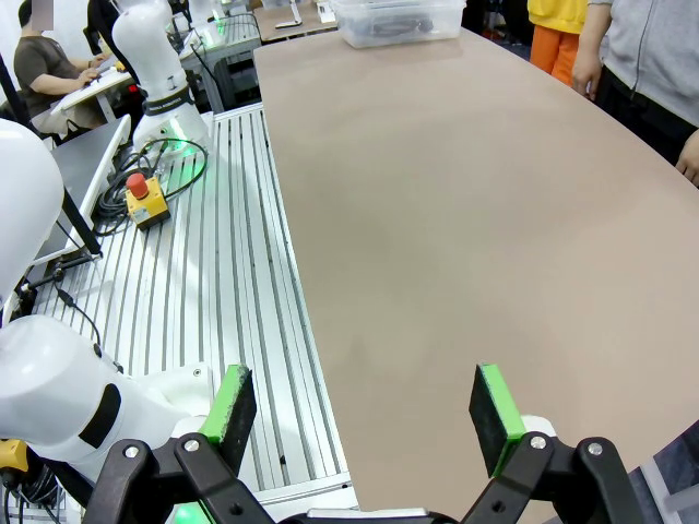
> Who is nearer to the camera, the bin @ (399,22) or the red button @ (135,182)?
the red button
> At what distance from the camera does the surface at (647,389) appear? Roughly is fine.
27 centimetres
> Which sits closer to the camera, the surface at (376,189) or the surface at (281,272), in this frame?
the surface at (376,189)
